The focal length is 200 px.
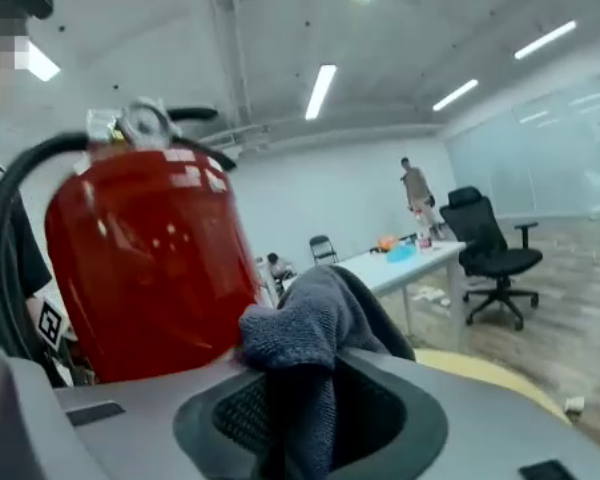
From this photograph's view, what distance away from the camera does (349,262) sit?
50.32 inches

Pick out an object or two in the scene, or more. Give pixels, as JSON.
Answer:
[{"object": "red cylinder", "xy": [145, 265]}, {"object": "dark grey cloth", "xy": [300, 339]}]

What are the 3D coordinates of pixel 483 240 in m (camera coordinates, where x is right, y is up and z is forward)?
(1.597, 0.019, 1.366)

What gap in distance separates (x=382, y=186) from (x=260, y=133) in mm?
3077

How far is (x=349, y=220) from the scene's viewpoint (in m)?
4.591

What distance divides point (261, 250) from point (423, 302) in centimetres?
336.1

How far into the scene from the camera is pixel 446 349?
3.593 feet

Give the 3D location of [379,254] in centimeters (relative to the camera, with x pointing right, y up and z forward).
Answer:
(51.0, -9.1, 122.6)

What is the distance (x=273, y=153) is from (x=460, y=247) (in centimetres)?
429.9

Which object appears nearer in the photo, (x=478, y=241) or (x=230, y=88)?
(x=478, y=241)

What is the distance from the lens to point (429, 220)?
12.854ft

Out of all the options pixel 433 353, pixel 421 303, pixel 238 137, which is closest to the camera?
pixel 433 353

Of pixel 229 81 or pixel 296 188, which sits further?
pixel 296 188

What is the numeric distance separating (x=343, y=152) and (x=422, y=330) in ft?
13.975

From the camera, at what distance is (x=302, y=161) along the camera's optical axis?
4454 millimetres

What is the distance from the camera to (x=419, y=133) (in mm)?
4812

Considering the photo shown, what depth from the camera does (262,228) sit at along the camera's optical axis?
172.22 inches

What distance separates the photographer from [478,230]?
4.630 ft
